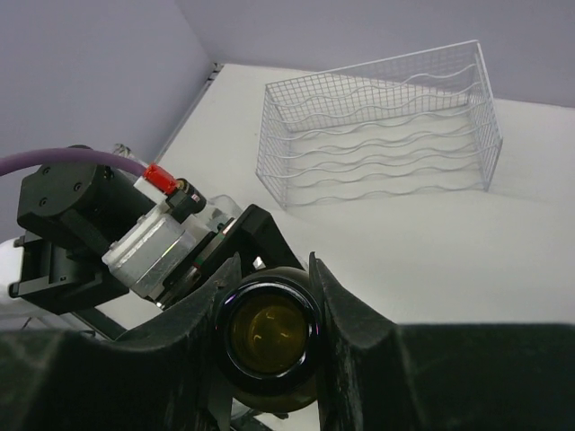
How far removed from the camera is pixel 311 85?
32.43 inches

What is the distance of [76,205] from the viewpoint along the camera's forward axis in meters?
0.227

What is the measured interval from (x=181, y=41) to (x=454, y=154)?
2.400ft

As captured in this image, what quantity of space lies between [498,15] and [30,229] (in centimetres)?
67.5

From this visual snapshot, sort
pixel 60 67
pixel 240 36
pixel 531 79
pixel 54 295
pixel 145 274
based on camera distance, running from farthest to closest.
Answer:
1. pixel 240 36
2. pixel 60 67
3. pixel 531 79
4. pixel 54 295
5. pixel 145 274

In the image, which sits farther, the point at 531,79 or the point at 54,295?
the point at 531,79

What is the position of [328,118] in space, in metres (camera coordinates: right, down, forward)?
(0.084, -0.215, 0.771)

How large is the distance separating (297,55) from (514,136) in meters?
0.501

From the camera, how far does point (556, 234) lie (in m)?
0.537

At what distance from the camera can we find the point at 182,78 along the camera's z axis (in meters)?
0.955

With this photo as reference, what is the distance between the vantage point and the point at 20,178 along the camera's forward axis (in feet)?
2.271

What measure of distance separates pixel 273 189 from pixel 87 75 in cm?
47.8

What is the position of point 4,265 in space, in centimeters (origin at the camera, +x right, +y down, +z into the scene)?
(-23.9, 4.0, 29.2)

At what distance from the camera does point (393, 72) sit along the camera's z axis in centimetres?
72.2

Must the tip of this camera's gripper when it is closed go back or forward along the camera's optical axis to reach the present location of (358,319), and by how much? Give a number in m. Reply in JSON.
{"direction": "back", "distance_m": 0.066}

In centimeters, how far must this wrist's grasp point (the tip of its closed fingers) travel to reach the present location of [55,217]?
16.9

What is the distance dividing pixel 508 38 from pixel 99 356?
725 millimetres

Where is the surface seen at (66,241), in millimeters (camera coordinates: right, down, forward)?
(-164, 18, 257)

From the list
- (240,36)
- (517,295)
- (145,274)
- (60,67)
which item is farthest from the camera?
(240,36)

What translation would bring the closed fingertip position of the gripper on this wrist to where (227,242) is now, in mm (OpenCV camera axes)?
(-37, -2, 96)

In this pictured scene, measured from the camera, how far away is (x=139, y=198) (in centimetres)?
26.6

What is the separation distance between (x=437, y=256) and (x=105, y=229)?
0.502m

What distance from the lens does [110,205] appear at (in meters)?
0.243

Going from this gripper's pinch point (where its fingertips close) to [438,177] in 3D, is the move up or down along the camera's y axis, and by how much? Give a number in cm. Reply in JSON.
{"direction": "up", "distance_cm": 9.2}

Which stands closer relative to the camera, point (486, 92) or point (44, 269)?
point (44, 269)

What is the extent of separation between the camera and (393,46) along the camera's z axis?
68.9 centimetres

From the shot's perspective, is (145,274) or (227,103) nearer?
(145,274)
